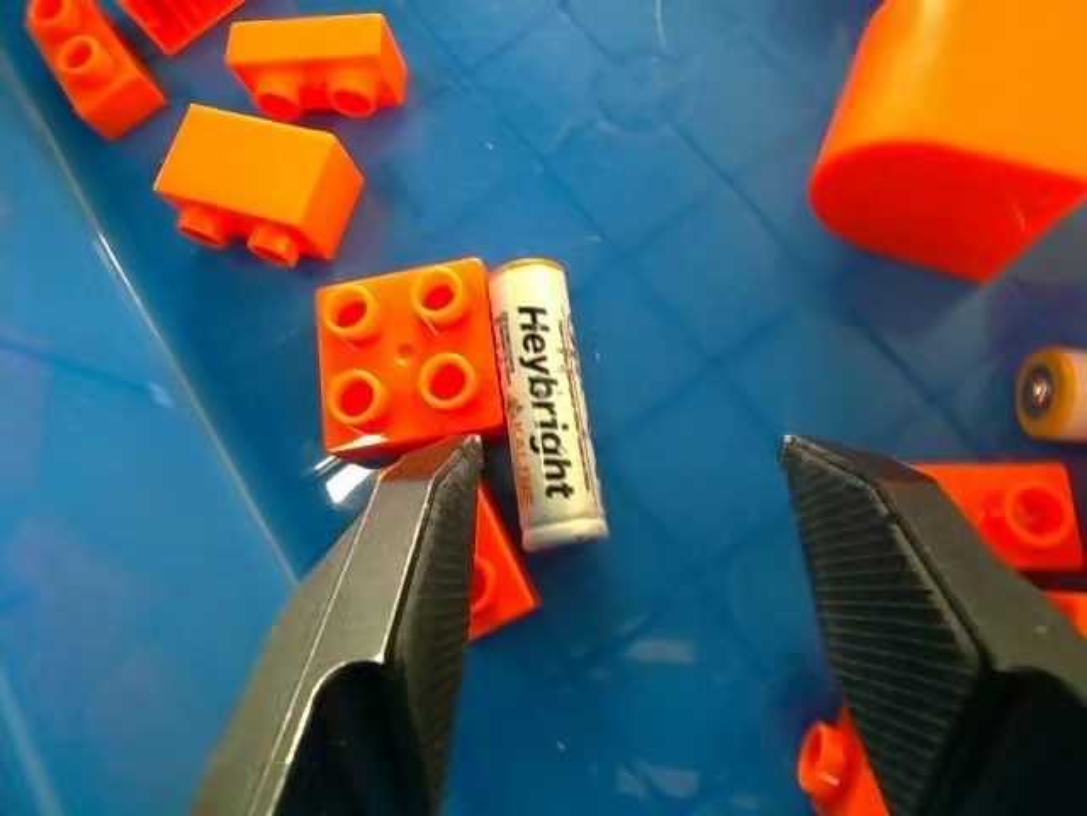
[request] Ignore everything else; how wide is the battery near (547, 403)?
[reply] roughly 1.4 cm
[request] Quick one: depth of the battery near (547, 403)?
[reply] roughly 12.2 cm
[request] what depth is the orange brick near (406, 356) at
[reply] roughly 12.4 cm
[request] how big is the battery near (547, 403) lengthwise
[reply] roughly 5.5 cm
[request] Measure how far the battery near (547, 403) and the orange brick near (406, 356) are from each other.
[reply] roughly 2.7 cm
